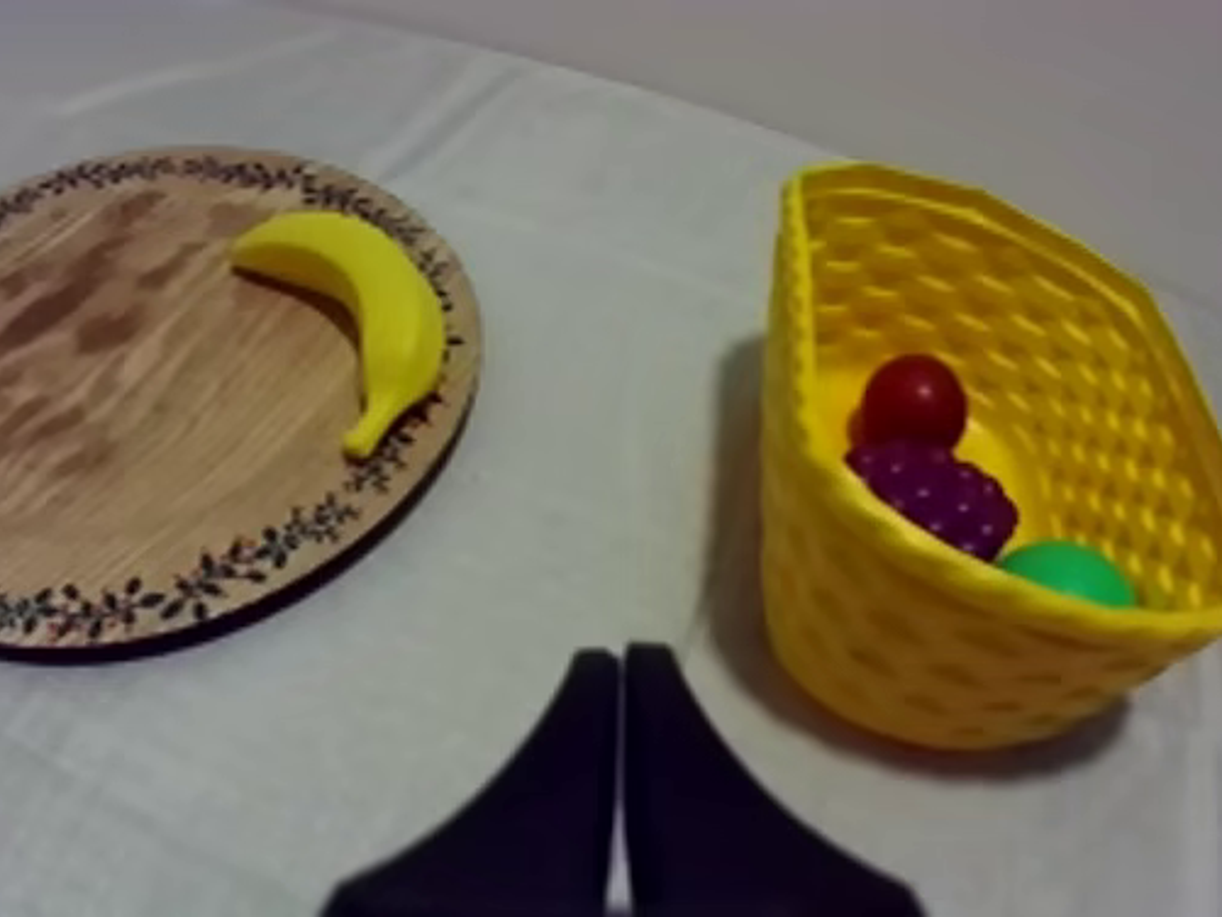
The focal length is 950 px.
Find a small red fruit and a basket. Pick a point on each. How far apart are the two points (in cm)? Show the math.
Small red fruit: at (913, 398), depth ≈ 38.0 cm
Basket: at (962, 637), depth ≈ 24.6 cm
Gap across the image ≈ 7.7 cm
Depth gap = 38.0 - 24.6 = 13.4 cm
Total distance = √(gap across the image² + depth gap²) = √(7.7² + 13.4²) = 15.5 cm
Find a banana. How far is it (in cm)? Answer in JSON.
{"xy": [371, 306], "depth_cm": 34.7}
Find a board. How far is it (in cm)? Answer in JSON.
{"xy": [54, 415], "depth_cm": 31.5}
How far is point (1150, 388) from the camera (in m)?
0.362
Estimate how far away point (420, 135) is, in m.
0.508
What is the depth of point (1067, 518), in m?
0.385
